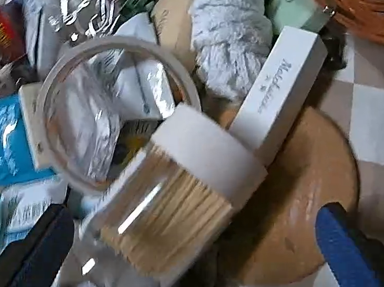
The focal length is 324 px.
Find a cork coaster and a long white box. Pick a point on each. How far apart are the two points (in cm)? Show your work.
Cork coaster: at (300, 199), depth: about 13.7 cm
Long white box: at (284, 84), depth: about 13.5 cm
Offset in the image plane: about 5.2 cm
Depth offset = 13.7 - 13.5 = 0.2 cm
Total distance = sqrt(offset in the image plane^2 + depth offset^2) = sqrt(5.2^2 + 0.2^2) = 5.2 cm
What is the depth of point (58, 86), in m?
0.157
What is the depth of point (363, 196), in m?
0.127
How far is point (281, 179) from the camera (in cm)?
14.4
